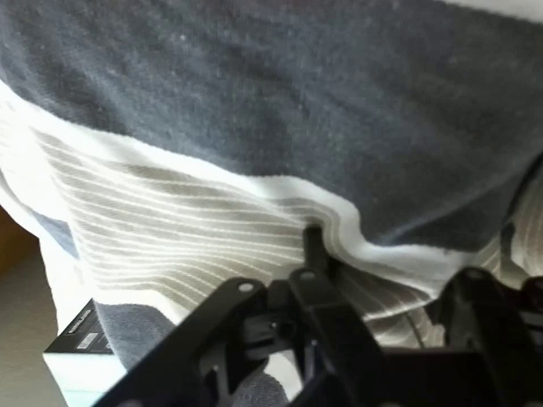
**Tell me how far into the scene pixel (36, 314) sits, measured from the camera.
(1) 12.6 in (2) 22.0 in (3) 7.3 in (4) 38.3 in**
4

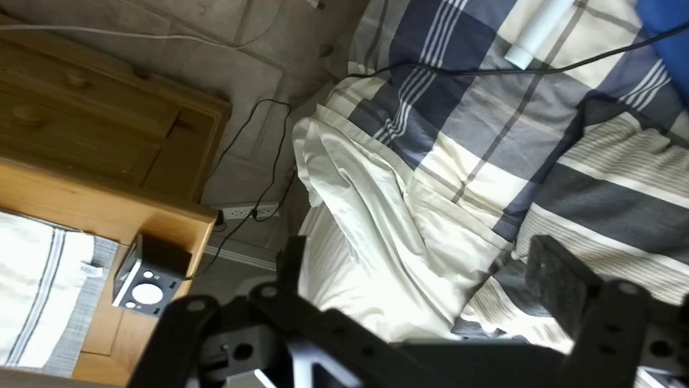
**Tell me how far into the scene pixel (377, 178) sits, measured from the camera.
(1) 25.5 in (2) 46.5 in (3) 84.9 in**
1

